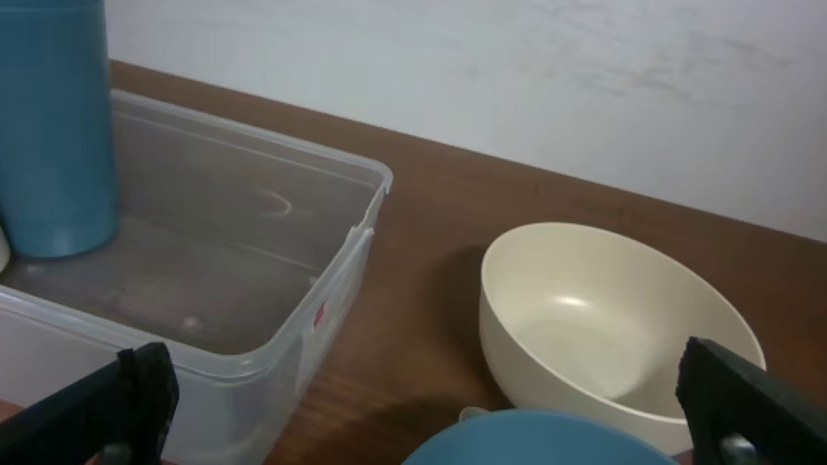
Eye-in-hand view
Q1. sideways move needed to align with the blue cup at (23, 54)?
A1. left: 21.2 cm

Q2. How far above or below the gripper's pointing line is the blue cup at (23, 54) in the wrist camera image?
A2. up: 2.7 cm

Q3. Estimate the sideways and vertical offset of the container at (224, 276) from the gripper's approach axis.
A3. left: 13.9 cm, then down: 13.5 cm

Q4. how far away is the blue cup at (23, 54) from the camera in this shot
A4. ~26.5 cm

